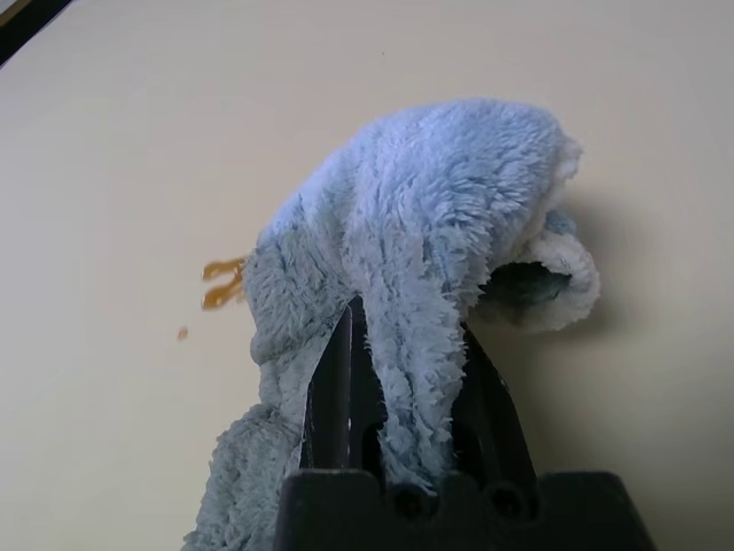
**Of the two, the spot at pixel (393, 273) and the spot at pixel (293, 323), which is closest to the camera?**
The spot at pixel (393, 273).

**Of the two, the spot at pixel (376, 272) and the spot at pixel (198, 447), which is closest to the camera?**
The spot at pixel (376, 272).

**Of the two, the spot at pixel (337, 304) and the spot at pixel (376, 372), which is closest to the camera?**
The spot at pixel (376, 372).

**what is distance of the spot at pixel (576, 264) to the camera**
0.100 m.

